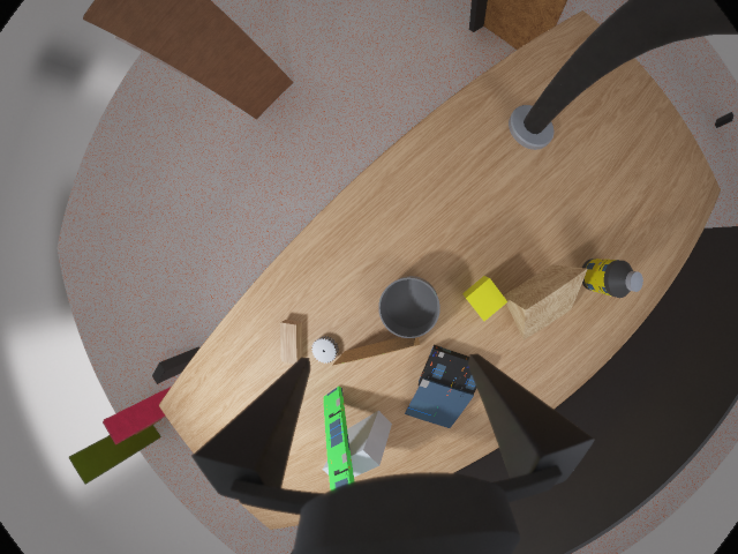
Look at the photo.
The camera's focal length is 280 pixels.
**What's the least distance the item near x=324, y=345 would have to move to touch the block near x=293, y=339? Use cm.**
2.9 centimetres

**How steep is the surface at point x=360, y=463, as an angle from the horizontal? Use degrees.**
0 degrees

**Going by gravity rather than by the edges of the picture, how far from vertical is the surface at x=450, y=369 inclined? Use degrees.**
90 degrees

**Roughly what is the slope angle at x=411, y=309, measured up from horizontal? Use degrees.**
0 degrees

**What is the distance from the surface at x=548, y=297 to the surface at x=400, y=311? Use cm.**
25.7 centimetres

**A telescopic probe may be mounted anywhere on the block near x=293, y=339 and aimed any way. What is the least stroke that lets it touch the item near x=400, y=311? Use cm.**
17.3 centimetres

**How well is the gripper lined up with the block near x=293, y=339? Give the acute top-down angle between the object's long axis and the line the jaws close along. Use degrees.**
86 degrees

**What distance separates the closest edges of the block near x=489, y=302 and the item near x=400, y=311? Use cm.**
4.4 centimetres

